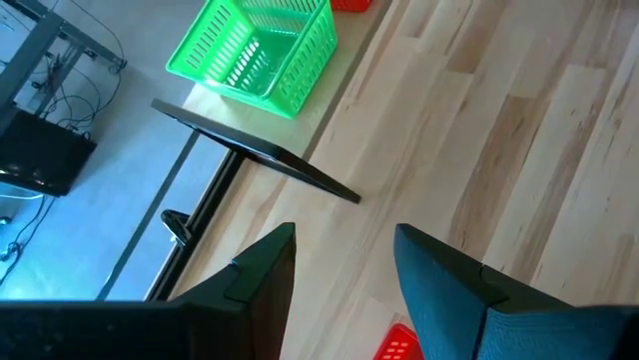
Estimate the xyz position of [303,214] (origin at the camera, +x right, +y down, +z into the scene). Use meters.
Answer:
(-0.025, 0.043, 0.435)

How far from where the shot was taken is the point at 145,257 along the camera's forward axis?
186.3 centimetres

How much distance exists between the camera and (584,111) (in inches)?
13.01

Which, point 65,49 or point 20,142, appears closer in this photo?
point 20,142

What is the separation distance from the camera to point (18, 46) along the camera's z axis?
2306mm

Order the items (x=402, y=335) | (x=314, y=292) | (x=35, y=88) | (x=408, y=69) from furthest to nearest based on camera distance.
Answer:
1. (x=35, y=88)
2. (x=408, y=69)
3. (x=314, y=292)
4. (x=402, y=335)

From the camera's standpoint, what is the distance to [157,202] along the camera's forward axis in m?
1.94

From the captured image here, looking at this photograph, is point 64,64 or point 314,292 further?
point 64,64

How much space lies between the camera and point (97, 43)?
265.2 centimetres

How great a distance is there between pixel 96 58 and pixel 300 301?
11.484 feet

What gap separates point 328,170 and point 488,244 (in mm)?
212

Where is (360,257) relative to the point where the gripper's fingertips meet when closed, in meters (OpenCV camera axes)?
(0.036, 0.069, 0.272)

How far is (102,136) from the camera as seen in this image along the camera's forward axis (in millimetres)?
2472

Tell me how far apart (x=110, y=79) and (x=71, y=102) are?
38.5 cm

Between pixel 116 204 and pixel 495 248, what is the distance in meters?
2.35

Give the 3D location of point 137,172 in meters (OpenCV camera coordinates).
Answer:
(-1.220, -0.067, 2.126)

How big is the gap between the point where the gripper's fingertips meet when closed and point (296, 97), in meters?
0.21

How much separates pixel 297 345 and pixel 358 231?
0.15m

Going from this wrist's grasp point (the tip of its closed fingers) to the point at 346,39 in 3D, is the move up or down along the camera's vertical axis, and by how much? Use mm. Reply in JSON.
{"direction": "up", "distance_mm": 156}

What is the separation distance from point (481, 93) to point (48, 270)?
111.69 inches

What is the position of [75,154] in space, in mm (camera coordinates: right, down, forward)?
(-1858, -212, 2412)

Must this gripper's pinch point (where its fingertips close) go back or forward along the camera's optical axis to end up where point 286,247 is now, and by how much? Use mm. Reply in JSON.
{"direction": "back", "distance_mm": 25}

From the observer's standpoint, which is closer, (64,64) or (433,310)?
(433,310)

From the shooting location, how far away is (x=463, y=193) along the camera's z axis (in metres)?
0.36

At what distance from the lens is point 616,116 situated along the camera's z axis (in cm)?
31.7

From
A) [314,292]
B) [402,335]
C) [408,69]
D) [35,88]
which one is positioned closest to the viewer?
[402,335]

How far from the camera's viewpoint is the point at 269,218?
45.8 cm
